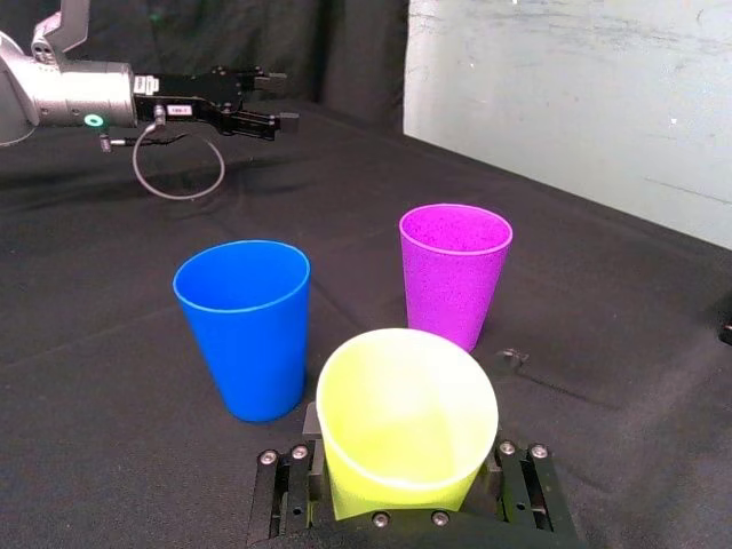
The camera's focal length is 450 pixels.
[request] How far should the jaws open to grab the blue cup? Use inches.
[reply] 2.1 inches
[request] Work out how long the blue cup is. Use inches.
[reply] 3.7 inches
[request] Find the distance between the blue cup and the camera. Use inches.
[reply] 7.5 inches
